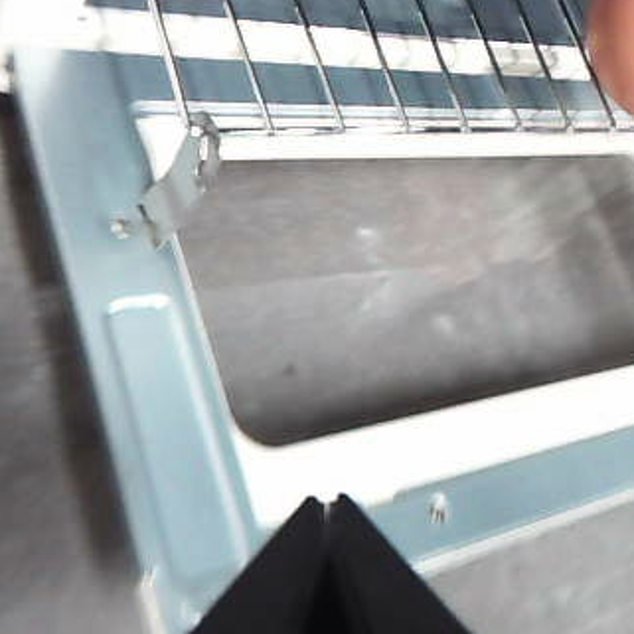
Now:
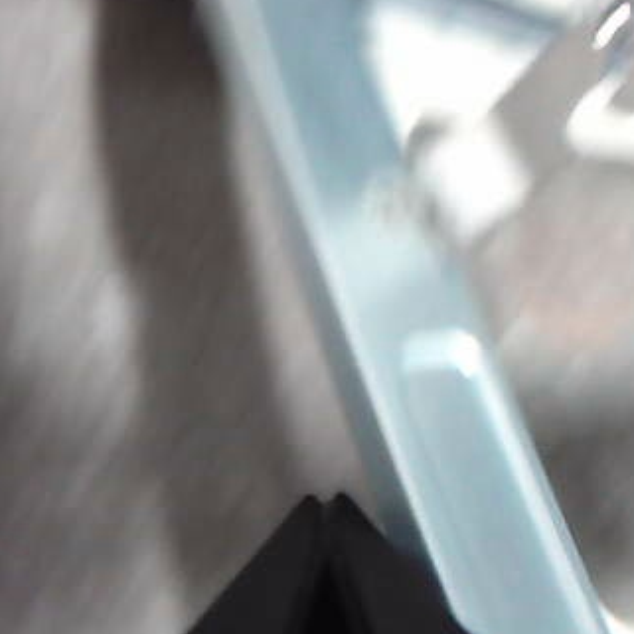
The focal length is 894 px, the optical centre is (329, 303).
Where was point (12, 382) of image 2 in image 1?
[27, 347]
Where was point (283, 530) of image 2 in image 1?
on the gripper
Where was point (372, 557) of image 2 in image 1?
on the gripper
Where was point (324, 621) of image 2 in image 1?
on the gripper
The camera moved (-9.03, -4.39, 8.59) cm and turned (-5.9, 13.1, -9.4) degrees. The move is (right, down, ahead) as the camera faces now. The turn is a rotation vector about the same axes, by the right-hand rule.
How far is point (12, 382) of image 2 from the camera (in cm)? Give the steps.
Match in image 1: (27, 347)
Lens distortion: small
With the camera's turn undone = (27, 347) rotated by (5.9, -13.1, 9.4) degrees = (-221, 181)
Parallax in x = -221 - 12 = -233 px
Pixels from centre = -221 - 329 = -550 px
Depth = (focal length * move right - pixels from centre * move ahead) / parallax = (894 * (-9.03) - (-550) * 8.59) / (-233) = (-8072.82 - (-4724.5)) / (-233) = -3348.32 / (-233) = 14.4 cm
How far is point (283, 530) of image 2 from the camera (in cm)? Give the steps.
Match in image 1: it moves with the camera, so can't triangulate
Estimated depth ≈ 10.8 cm
